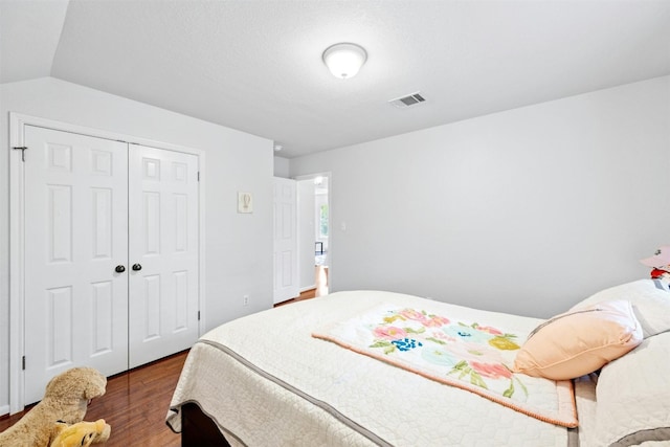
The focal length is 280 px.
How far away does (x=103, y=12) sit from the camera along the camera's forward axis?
4.75 feet

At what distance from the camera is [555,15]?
1.47m

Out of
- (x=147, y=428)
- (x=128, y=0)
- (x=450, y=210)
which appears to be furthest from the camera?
(x=450, y=210)

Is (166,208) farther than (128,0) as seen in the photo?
Yes

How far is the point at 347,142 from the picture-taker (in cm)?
386

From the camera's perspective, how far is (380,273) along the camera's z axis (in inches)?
146

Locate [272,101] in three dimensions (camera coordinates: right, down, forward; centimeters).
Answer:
(-57, -112, 252)

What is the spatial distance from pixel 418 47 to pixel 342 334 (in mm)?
1782

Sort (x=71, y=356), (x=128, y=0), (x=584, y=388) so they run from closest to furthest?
1. (x=584, y=388)
2. (x=128, y=0)
3. (x=71, y=356)

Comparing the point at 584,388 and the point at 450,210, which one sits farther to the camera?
the point at 450,210

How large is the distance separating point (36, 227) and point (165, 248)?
2.95 feet

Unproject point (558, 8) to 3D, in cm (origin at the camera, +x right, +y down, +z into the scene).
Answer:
(115, -111, 143)

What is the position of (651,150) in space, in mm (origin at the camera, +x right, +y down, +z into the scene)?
(2466, -571, 2158)

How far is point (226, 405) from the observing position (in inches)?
50.4

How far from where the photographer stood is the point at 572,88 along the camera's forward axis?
229 cm

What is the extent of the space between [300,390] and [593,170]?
9.53ft

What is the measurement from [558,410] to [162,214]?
10.1 ft

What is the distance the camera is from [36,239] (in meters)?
2.03

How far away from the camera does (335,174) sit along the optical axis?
13.7 ft

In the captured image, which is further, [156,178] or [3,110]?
[156,178]

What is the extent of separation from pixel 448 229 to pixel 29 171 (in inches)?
146

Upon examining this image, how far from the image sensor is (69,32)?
5.27 feet

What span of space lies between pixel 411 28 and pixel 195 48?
1328mm
